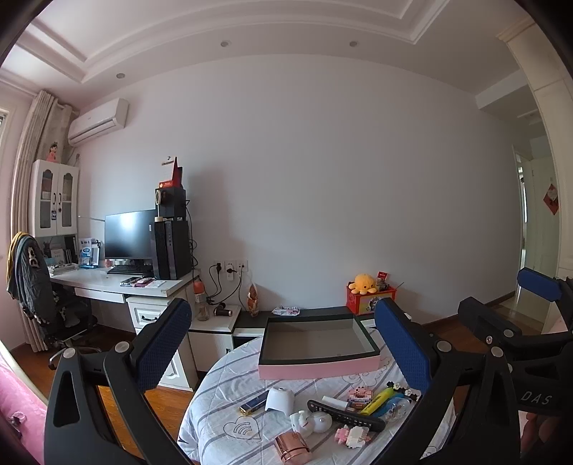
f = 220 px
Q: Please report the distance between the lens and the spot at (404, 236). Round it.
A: Close to 160 centimeters.
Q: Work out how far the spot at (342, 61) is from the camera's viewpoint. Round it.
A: The spot at (342, 61) sits about 153 centimeters away.
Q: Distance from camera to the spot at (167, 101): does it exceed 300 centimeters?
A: No
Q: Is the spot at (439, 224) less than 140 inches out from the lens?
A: Yes
